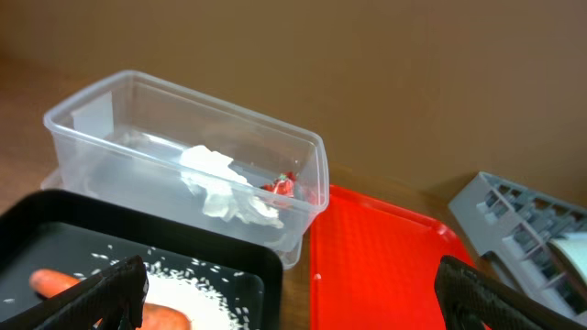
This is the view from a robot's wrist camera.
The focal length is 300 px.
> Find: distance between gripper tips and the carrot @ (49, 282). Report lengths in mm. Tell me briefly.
About 270 millimetres.
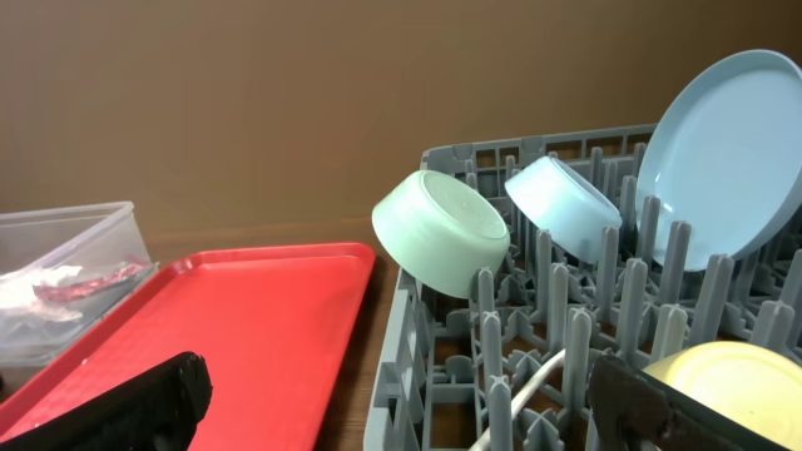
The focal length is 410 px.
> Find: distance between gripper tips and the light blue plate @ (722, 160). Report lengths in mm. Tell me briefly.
About 404 millimetres.
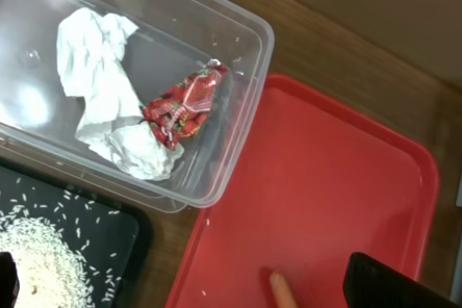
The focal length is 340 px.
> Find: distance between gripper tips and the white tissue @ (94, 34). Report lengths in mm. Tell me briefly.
About 301 millimetres.
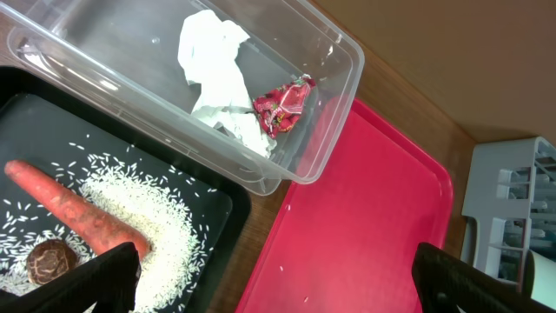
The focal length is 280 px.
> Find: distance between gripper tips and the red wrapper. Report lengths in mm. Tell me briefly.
About 284 millimetres.
